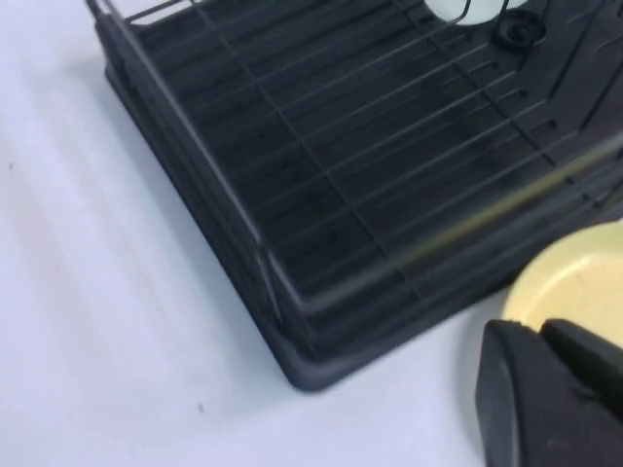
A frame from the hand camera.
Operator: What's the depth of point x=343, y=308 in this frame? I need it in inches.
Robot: 12.9 in
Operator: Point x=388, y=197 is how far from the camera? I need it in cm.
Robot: 38.5 cm
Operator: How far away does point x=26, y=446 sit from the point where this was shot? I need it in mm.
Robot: 333 mm
